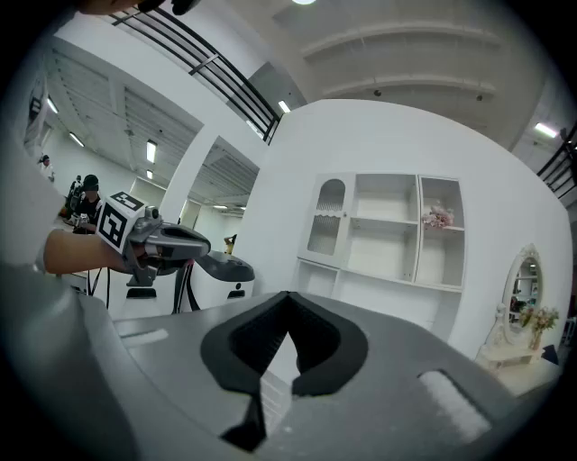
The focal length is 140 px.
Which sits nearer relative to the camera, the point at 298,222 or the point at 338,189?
the point at 338,189

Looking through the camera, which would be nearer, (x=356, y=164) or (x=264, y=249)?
(x=356, y=164)

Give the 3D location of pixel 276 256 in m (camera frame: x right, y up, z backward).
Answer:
(-0.120, -0.276, -1.312)

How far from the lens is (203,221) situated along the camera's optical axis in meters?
5.818

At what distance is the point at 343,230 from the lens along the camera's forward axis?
2.571ft

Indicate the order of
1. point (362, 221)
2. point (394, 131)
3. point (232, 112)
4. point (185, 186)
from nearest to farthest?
point (362, 221) → point (394, 131) → point (185, 186) → point (232, 112)

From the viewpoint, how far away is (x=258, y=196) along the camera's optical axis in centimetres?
176.1

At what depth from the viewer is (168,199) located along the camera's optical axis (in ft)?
3.564

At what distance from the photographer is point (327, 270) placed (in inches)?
39.81

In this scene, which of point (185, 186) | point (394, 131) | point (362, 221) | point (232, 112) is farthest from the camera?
point (232, 112)

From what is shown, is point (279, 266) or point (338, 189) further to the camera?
point (279, 266)

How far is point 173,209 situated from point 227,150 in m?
1.093

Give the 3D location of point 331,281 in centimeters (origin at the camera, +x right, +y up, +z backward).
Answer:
(32.4, -40.6, -97.3)

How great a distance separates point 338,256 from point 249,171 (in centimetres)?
209.9

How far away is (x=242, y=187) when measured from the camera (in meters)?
2.987

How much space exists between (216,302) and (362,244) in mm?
1130

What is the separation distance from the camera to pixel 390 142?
0.943 meters

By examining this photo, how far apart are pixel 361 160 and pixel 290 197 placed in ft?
2.538

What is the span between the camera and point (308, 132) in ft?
5.189

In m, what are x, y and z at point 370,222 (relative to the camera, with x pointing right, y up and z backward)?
(0.517, 0.033, -0.782)

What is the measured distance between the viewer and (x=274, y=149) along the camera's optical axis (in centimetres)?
191.1

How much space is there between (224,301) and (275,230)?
0.816 meters

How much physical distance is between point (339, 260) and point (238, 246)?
1.350 metres
